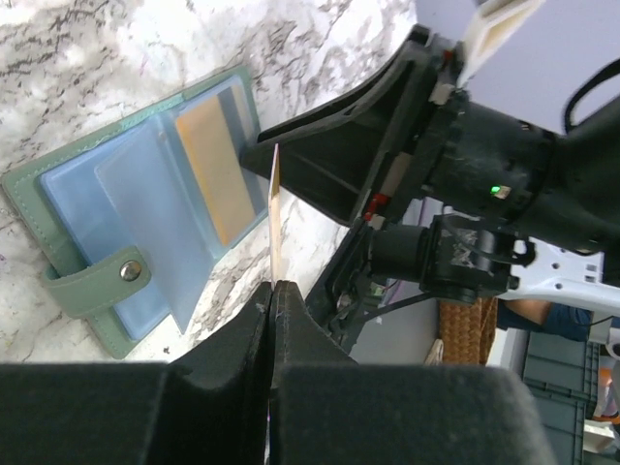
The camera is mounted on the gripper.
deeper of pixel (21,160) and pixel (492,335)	Pixel (492,335)
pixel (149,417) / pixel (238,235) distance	10 in
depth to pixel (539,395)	89 in
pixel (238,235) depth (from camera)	11 in
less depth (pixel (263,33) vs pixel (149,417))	Pixel (149,417)
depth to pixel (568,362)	91 in
